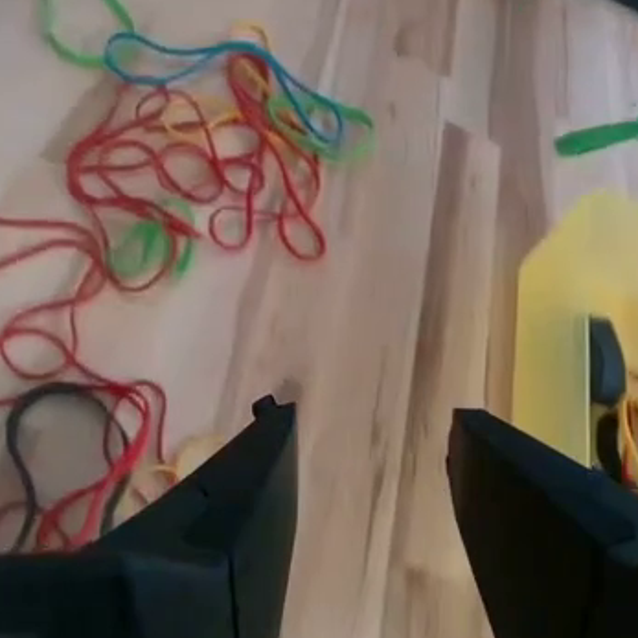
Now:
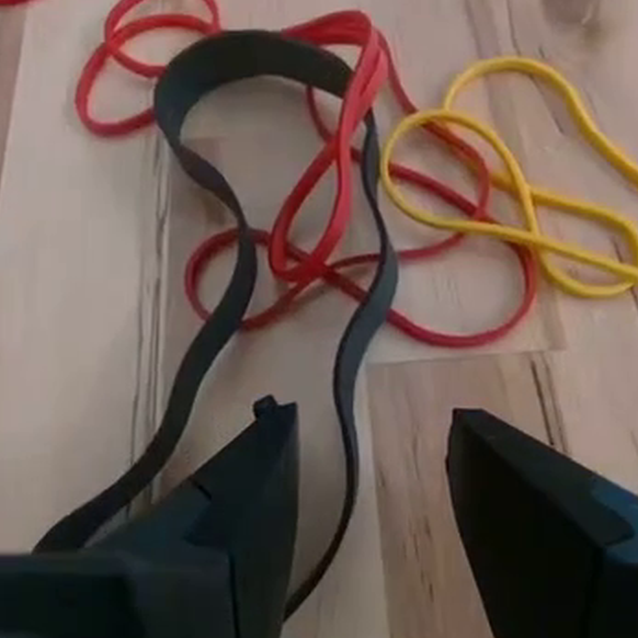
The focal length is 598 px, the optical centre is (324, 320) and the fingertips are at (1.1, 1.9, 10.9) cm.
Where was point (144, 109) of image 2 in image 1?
[4, 396]
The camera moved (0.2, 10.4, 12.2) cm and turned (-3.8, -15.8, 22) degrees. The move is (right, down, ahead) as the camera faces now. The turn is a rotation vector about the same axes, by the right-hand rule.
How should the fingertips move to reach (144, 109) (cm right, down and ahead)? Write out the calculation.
Match in image 1: (4, 396)
Lens distortion: small
With the camera's turn undone = (4, 396) rotated by (3.8, 15.8, -22) degrees = (230, 425)
Shift in y = 425 − 109 = 316 px
Pixels from centre = 425 − 320 = 105 px
Depth = (focal length × move down − pixels from centre × move ahead) ÷ shift = (598 × 10.4 − 105 × 12.2) ÷ 316 = (6219.2 − 1281) ÷ 316 = 4938.2 ÷ 316 = 15.6 cm
Right of the camera = (x − centre x) × depth ÷ focal length = (144 − 324) × 15.6 ÷ 598 = -4.7 cm
Down from the camera = (y − centre y) × depth ÷ focal length = (109 − 320) × 15.6 ÷ 598 = -5.5 cm
Offset = (right, down, depth) − fingertips = (-4.7, -5.5, 15.6) − (1.1, 1.9, 10.9) = (-5.8, -7.4, 4.7) cm
Between the fingers? no
